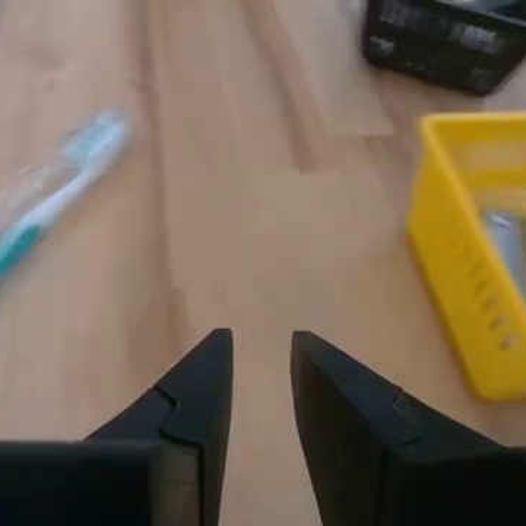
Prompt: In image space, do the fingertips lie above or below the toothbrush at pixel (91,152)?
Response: Below

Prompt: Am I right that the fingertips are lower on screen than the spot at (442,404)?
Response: No

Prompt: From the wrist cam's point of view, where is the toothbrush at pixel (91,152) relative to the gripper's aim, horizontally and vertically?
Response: Left: 8cm / up: 3cm

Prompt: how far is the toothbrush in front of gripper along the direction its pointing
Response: 14cm

